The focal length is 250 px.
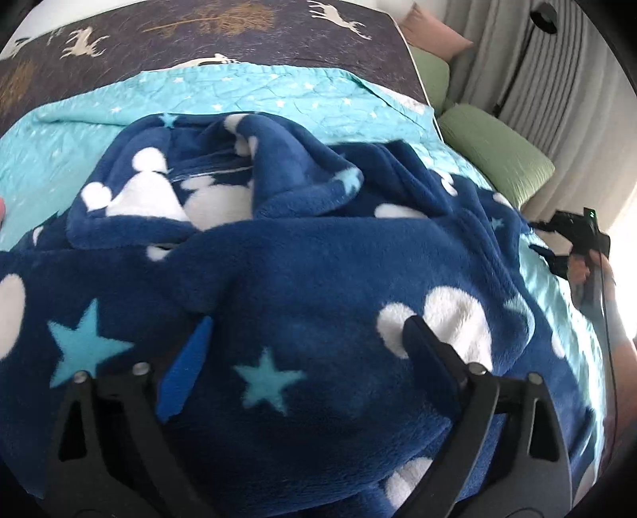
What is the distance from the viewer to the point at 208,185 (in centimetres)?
17.0

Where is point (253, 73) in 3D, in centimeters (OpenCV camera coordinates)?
(-13.1, -43.2, 46.3)

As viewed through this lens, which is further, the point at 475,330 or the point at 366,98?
the point at 366,98

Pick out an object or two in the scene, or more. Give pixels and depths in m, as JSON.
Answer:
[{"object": "turquoise star-print quilt", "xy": [278, 95], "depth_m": 0.471}]

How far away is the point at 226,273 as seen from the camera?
10.4cm

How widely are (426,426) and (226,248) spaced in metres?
0.116

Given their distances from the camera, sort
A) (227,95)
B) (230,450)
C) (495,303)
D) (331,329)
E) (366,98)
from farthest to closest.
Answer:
(366,98) → (227,95) → (495,303) → (331,329) → (230,450)

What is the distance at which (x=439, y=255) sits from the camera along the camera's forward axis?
13.5 cm

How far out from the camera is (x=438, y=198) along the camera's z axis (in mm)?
188

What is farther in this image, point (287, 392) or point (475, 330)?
point (475, 330)

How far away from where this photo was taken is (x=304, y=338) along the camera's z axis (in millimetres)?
95

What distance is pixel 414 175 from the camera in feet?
0.647

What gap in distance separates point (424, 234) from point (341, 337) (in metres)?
0.085

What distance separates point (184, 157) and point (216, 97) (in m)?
0.341

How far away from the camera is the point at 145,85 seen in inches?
14.19

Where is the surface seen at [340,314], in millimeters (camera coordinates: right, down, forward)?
(14, 26, 105)

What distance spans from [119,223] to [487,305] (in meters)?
0.219

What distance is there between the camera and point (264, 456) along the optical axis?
0.068m
